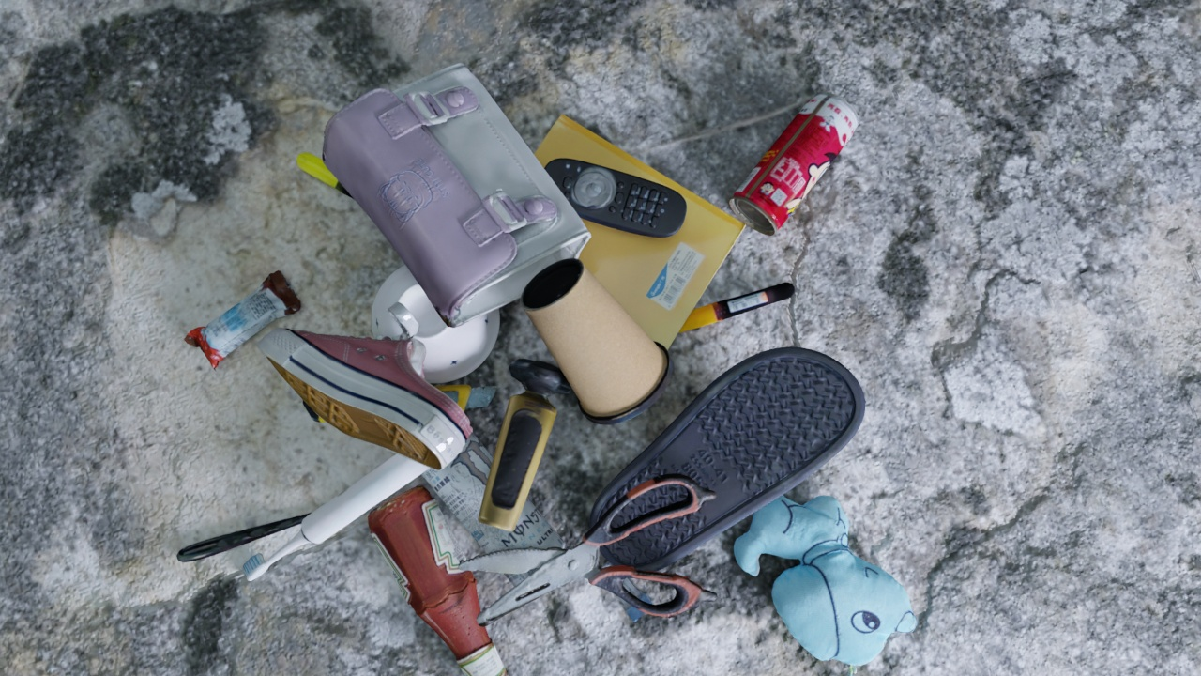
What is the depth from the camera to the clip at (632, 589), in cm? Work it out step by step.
Opposite edges: (612, 579), (644, 616)
Physical size across the view ≈ 4.4 cm
Apparent size = √((644 - 612)² + (616 - 579)²) = 49 px
Focal length ≈ 860 px
Distance = focal length × physical size / apparent size = 860 × 4.4 / 49 = 77.2 cm
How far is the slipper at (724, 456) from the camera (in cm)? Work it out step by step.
Opposite edges: (602, 553), (843, 365)
Physical size across the view ≈ 27.0 cm
Apparent size = √((843 - 602)² + (553 - 365)²) = 306 px
Distance = focal length × physical size / apparent size = 860 × 27.0 / 306 = 75.9 cm
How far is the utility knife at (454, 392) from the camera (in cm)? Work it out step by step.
Opposite edges: (311, 413), (493, 397)
Physical size across the view ≈ 16.5 cm
Apparent size = √((493 - 311)² + (413 - 397)²) = 183 px
Distance = focal length × physical size / apparent size = 860 × 16.5 / 183 = 77.5 cm
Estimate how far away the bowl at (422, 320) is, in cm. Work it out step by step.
Opposite edges: (373, 302), (487, 356)
Physical size across the view ≈ 11.3 cm
Apparent size = √((487 - 373)² + (356 - 302)²) = 126 px
Distance = focal length × physical size / apparent size = 860 × 11.3 / 126 = 77.1 cm
